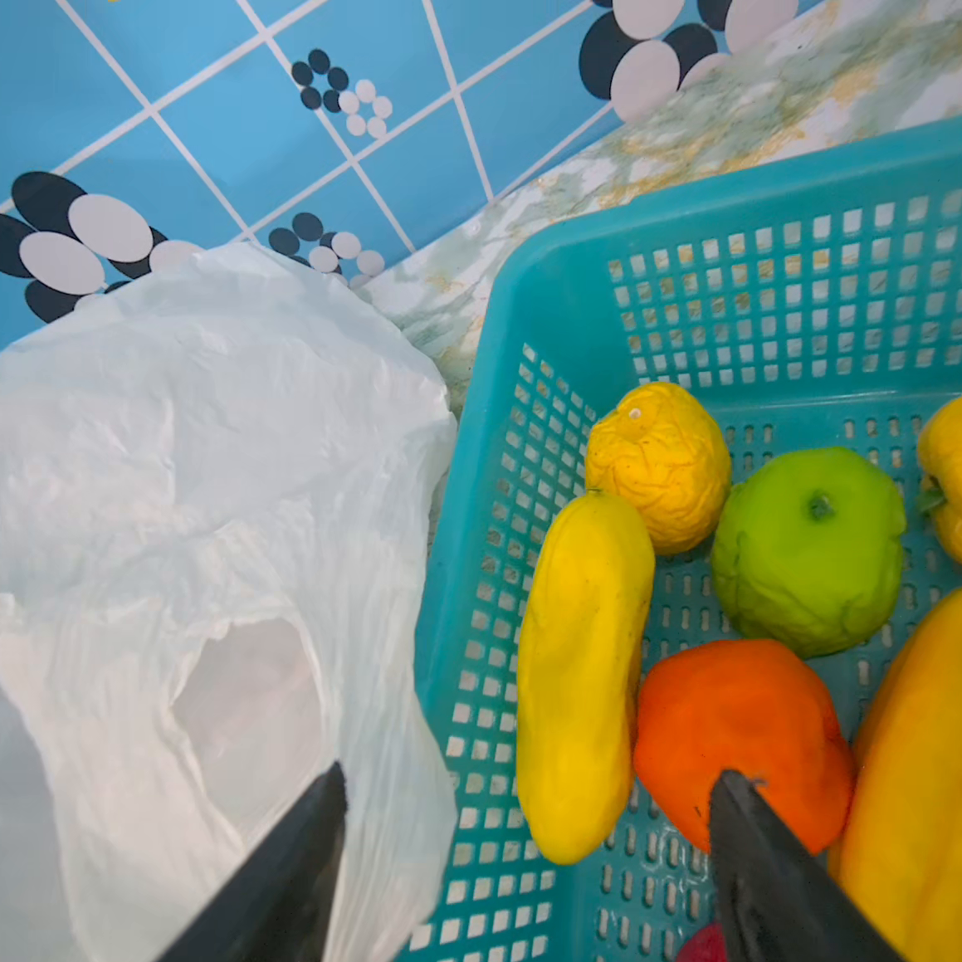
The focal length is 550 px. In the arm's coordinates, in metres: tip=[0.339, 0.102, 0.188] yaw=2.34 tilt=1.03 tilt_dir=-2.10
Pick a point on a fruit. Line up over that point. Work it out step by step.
Fruit: pixel (804, 553)
Where the gripper would land: (658, 804)
Error right in the image ≈ 0.060 m
Error up in the image ≈ 0.070 m
Image right, in the arm's axes = (cos(yaw), sin(yaw)) = (cos(2.34), sin(2.34)) = (-0.696, 0.718)
Image up, in the arm's axes = (-sin(yaw), cos(yaw)) = (-0.718, -0.696)
Move = error right × image right + error up × image up = 0.060 × (-0.696, 0.718) + 0.070 × (-0.718, -0.696) = (-0.092, -0.006) m
New position = tip + move = (0.339, 0.102) + (-0.092, -0.006) = (0.247, 0.096) m
Length of the move = √((-0.092)² + (-0.006)²) = 0.092 m
Lined up already (within 0.02 m)? 0.092 ≥ 0.02, so no
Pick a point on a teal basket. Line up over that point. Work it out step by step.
Teal basket: pixel (891, 146)
Where the gripper would land: (658, 804)
Error right in the image ≈ 0.118 m
Error up in the image ≈ 0.194 m
Image right, in the arm's axes = (cos(yaw), sin(yaw)) = (cos(2.34), sin(2.34)) = (-0.696, 0.718)
Image up, in the arm's axes = (-sin(yaw), cos(yaw)) = (-0.718, -0.696)
Move = error right × image right + error up × image up = 0.118 × (-0.696, 0.718) + 0.194 × (-0.718, -0.696) = (-0.221, -0.050) m
New position = tip + move = (0.339, 0.102) + (-0.221, -0.050) = (0.118, 0.052) m
Length of the move = √((-0.221)² + (-0.050)²) = 0.227 m
Lined up already (within 0.02 m)? 0.227 ≥ 0.02, so no
